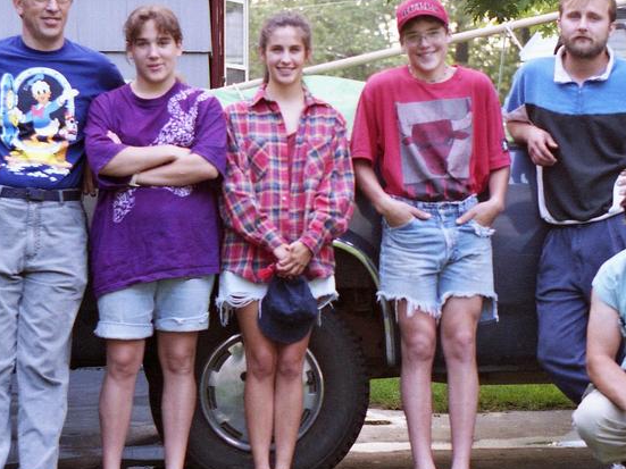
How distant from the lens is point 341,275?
5.94m

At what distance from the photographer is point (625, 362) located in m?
5.17

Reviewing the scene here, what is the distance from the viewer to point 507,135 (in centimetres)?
604

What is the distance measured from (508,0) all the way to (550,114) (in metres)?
9.13

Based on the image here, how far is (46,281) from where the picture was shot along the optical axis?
5269 millimetres

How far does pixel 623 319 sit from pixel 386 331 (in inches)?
43.4

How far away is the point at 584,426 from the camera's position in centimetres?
508

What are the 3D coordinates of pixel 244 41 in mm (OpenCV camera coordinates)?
(-895, -2538, 19886)

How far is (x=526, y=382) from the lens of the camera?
624 centimetres

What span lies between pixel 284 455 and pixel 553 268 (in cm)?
121

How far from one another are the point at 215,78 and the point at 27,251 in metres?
5.24

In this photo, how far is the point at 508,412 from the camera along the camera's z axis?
27.3ft

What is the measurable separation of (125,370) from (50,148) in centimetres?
83

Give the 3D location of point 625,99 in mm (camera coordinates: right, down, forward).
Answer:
(1145, -495, 5499)

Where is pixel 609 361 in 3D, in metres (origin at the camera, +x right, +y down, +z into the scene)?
(0.99, 0.42, 5.02)

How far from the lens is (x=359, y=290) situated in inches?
238

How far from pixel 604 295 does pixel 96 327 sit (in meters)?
1.83

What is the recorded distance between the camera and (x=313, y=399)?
5851 millimetres
